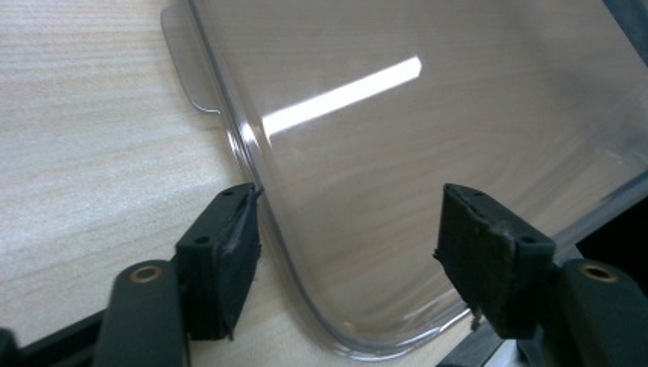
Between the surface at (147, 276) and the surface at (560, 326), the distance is 77 millimeters.
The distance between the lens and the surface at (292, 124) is 132 millimeters.
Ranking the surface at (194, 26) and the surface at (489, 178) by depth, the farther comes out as the surface at (489, 178).
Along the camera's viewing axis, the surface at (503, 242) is 67 millimeters out.
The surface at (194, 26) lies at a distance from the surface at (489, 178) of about 161 millimeters.
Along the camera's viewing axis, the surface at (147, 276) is 61 millimeters out.
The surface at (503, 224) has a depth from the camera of 72 millimeters.
